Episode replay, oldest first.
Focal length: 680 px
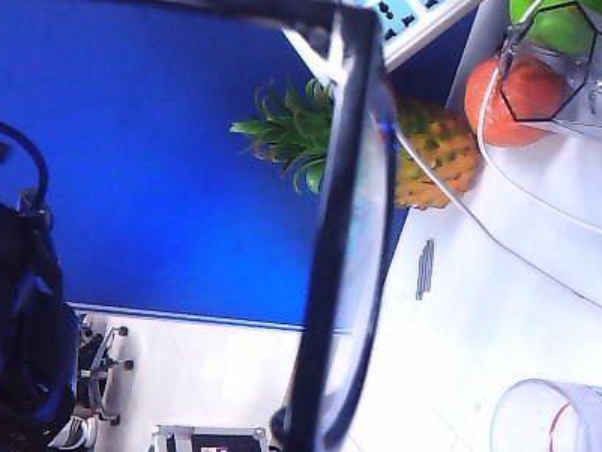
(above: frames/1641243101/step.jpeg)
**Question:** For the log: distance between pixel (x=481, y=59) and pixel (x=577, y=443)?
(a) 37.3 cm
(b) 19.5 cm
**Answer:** (a)

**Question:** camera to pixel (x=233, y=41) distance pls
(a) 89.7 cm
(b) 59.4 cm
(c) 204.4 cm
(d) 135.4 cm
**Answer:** (b)

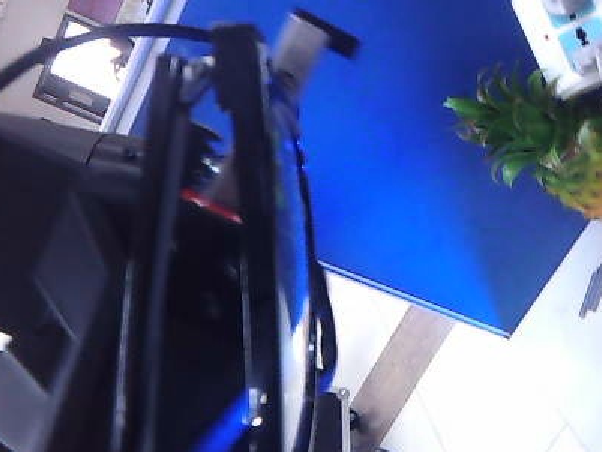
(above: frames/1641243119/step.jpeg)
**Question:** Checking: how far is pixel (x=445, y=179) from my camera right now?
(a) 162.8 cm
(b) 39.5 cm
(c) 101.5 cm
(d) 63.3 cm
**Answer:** (d)

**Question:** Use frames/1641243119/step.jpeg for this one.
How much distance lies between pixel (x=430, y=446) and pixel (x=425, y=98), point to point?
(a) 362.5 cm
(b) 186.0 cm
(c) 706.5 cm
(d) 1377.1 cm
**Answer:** (b)

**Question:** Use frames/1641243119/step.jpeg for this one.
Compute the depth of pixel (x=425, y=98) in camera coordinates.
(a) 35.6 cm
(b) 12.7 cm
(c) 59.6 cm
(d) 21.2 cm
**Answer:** (c)

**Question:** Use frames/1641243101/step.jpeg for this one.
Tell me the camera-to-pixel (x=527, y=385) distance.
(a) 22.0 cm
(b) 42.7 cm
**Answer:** (b)

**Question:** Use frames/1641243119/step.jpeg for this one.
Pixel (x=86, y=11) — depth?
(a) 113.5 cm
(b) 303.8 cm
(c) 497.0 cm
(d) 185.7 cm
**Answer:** (c)

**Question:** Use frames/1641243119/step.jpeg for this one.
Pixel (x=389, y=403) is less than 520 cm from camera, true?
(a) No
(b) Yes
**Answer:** (b)

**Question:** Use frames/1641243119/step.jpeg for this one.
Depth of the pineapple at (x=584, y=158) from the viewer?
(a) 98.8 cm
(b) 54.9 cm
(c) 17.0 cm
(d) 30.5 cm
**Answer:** (b)

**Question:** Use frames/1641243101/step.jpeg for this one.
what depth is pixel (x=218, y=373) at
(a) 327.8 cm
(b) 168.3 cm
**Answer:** (a)

